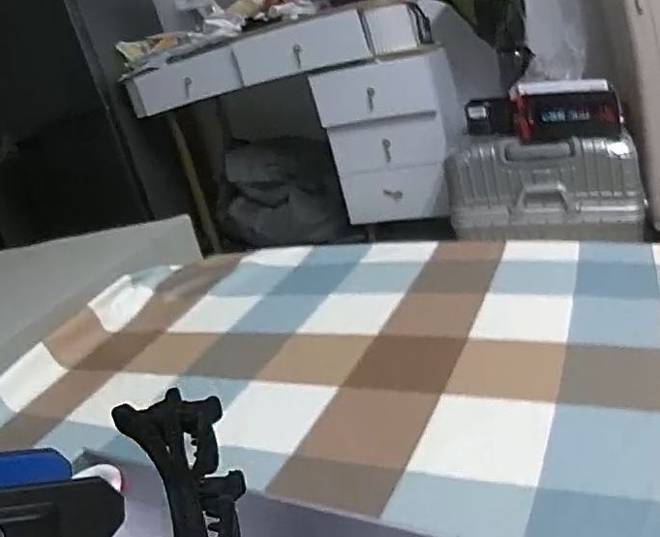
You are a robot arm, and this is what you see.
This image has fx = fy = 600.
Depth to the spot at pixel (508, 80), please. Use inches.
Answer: 69.4 in
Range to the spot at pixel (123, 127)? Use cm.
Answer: 190.0 cm
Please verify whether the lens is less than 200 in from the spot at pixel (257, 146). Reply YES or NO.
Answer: YES
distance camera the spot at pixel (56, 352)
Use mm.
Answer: 472 mm
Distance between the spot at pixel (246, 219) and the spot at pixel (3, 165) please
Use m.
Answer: 1.115 m
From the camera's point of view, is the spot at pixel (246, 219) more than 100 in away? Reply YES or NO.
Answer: NO
